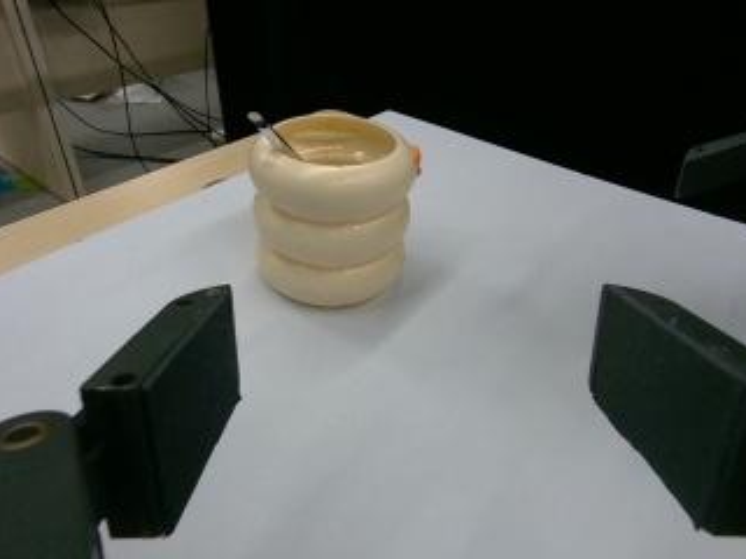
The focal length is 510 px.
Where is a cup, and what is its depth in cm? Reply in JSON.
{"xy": [332, 210], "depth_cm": 28.1}
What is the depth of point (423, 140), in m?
0.569
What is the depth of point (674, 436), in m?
0.078
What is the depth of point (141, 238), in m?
0.378
